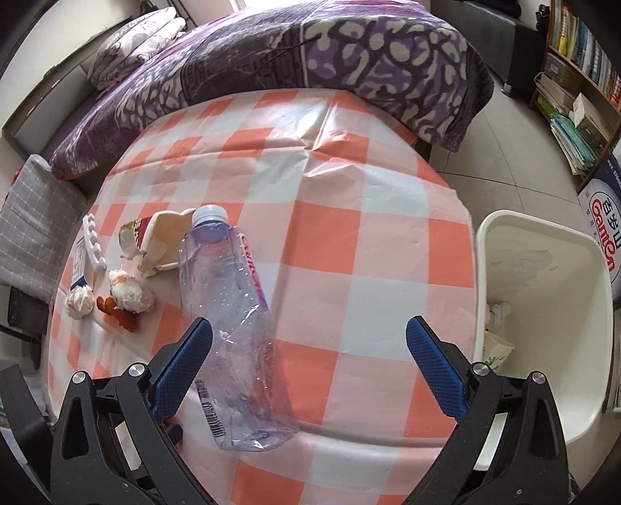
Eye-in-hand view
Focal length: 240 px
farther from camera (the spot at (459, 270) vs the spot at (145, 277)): the spot at (145, 277)
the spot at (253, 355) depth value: 0.156 metres
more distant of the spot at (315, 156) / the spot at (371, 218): the spot at (315, 156)
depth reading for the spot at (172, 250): 0.182 metres
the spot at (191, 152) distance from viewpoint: 0.267 metres
